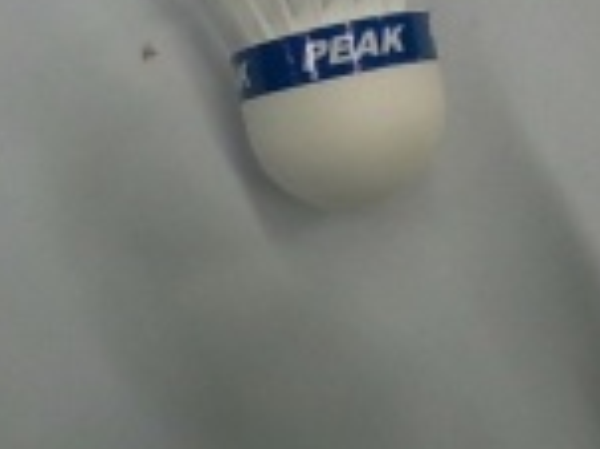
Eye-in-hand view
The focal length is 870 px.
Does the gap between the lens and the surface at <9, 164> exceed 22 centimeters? No
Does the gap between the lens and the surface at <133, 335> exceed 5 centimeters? Yes
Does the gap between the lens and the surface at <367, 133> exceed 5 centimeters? Yes
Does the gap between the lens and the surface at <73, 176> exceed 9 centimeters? Yes
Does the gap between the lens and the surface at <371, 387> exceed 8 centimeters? Yes
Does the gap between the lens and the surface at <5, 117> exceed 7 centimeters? Yes
